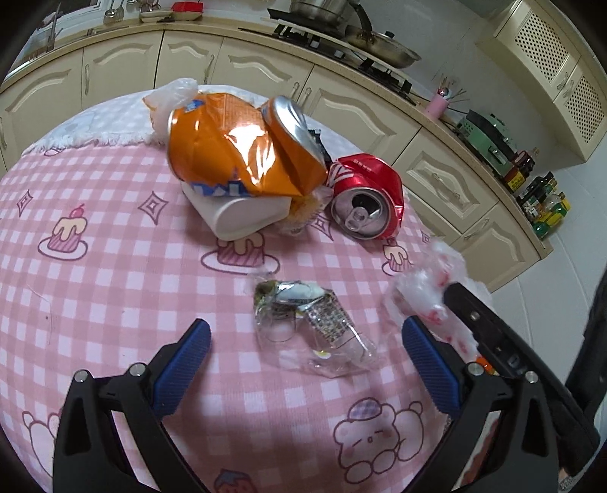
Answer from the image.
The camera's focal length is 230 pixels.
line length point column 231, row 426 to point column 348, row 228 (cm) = 18.3
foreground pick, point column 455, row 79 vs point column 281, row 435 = point column 281, row 435
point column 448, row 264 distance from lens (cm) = 14.1
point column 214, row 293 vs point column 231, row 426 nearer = point column 231, row 426
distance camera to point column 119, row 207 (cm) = 13.6
